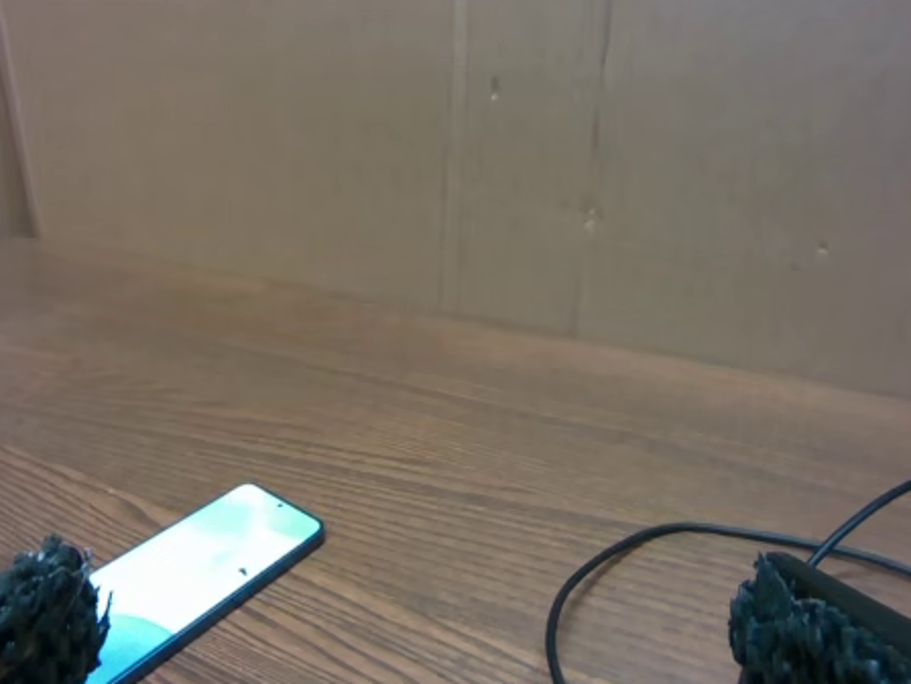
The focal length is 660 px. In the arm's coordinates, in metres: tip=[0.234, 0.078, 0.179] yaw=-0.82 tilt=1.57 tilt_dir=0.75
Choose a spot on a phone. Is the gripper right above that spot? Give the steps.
Phone: pixel (214, 558)
Going straight down, the gripper lands: below the picture
Error right in the picture ≈ -0.118 m
Error up in the picture ≈ 0.205 m
Picture right, in the arm's axes = (cos(yaw), sin(yaw)) = (cos(-0.82), sin(-0.82)) = (0.682, -0.731)
Picture up, in the arm's axes = (-sin(yaw), cos(yaw)) = (0.731, 0.682)
Move = error right × picture right + error up × picture up = -0.118 × (0.682, -0.731) + 0.205 × (0.731, 0.682) = (0.069, 0.226) m
Goal = tip + move = (0.234, 0.078) + (0.069, 0.226) = (0.303, 0.304) m
Distance to move = √(0.069² + 0.226²) = 0.236 m
Lined up (within 0.02 m)? 0.236 ≥ 0.02, so no
